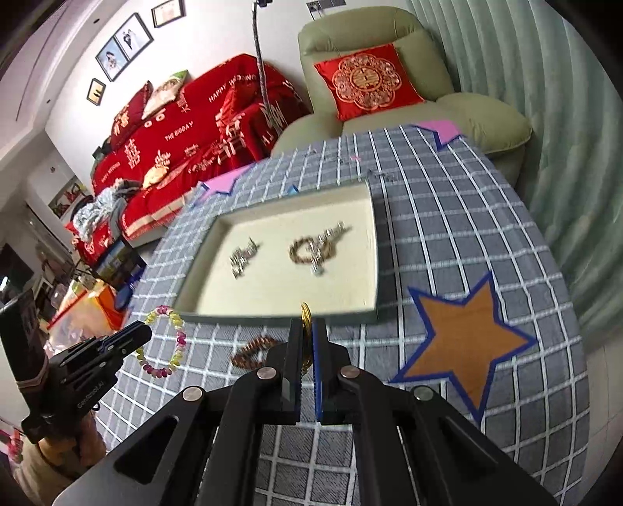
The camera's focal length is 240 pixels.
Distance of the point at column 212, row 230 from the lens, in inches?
About 16.6 in.
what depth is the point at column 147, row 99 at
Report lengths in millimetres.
About 1311 mm.
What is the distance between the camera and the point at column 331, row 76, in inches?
About 33.6 in.
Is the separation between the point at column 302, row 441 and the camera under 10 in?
Yes.
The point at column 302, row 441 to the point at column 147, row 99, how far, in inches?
About 91.8 in.
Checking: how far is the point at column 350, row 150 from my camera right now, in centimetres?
About 47.3 cm.
